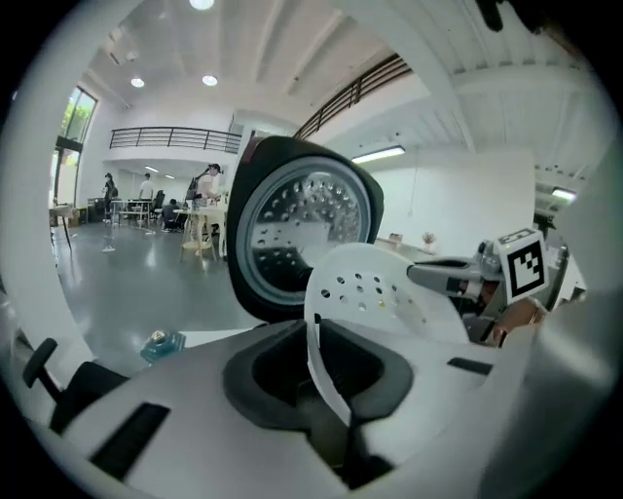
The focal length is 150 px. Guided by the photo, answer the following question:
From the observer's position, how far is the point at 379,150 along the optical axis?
217.0 centimetres

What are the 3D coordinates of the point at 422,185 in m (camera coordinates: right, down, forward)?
(1.911, -1.073, 2.069)

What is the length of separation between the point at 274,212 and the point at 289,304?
151mm

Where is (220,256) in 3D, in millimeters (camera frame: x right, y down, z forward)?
(-1445, 141, 2110)

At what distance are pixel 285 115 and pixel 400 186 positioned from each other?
497.8 centimetres

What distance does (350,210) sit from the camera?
23.7cm

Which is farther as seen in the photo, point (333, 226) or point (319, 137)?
point (319, 137)

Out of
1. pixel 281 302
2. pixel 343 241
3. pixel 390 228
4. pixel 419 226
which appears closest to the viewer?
pixel 281 302

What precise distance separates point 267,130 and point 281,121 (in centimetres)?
64.7

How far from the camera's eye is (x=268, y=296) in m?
0.208

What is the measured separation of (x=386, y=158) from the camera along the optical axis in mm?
2675

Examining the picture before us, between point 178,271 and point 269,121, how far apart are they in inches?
224.33

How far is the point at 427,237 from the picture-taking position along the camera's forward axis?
179.8 centimetres

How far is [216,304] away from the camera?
1197 mm

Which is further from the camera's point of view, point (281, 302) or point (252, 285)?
point (281, 302)

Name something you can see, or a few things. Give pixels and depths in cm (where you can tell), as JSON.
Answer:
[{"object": "tray", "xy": [376, 293]}, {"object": "lid", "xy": [302, 230], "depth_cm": 20.6}]

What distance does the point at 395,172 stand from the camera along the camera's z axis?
99.27 inches

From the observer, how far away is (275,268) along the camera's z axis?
206 millimetres
